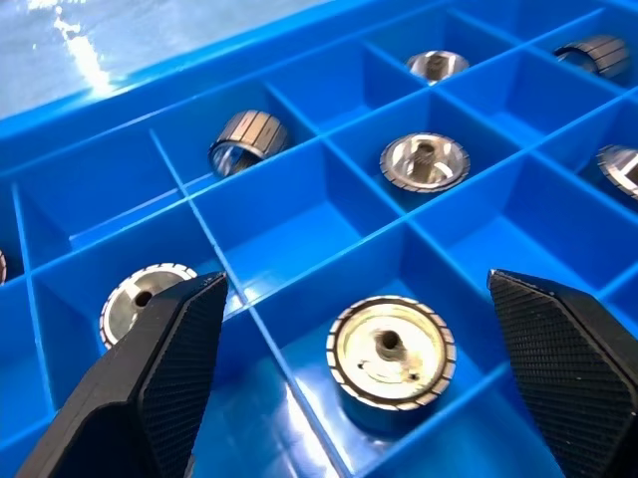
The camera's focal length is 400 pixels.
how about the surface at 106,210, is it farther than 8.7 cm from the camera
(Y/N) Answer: Y.
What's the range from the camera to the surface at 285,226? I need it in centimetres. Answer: 17.7 cm.
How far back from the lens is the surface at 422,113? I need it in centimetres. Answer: 17.9 cm.
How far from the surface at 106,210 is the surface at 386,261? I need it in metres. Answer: 0.125 m.
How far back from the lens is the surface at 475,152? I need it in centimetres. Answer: 17.0 cm.
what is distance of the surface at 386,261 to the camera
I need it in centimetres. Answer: 14.4 cm.
